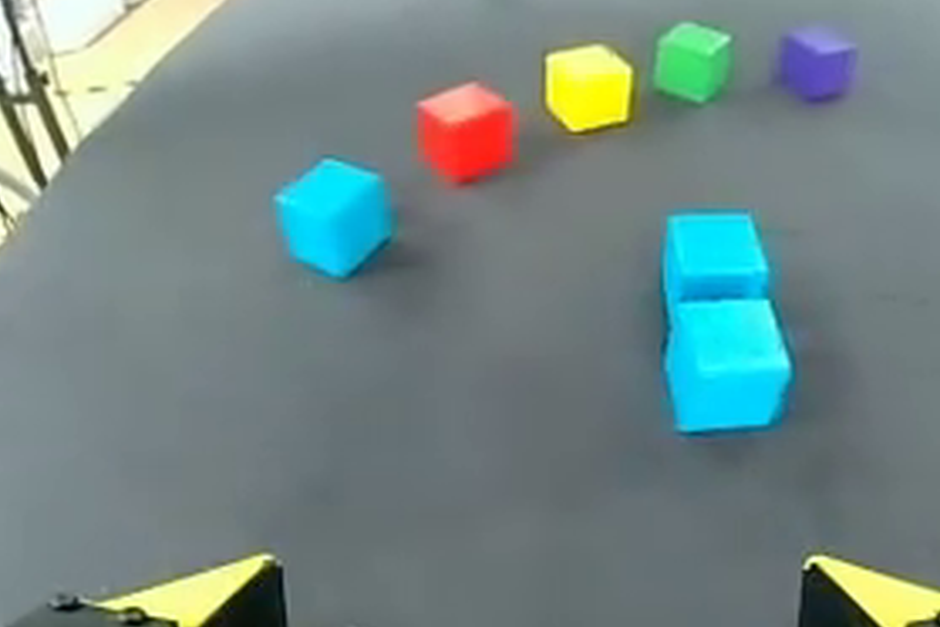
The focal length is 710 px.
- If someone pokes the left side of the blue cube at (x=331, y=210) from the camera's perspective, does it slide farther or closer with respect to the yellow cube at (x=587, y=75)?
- Closer
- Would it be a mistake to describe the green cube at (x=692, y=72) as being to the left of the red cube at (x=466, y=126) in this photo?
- Yes
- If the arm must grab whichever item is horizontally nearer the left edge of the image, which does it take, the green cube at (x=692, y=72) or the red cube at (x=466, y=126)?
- The red cube
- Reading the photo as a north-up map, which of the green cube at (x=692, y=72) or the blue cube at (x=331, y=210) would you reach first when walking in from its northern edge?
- The green cube
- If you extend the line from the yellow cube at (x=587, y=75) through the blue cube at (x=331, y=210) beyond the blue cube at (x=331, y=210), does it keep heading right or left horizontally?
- Left
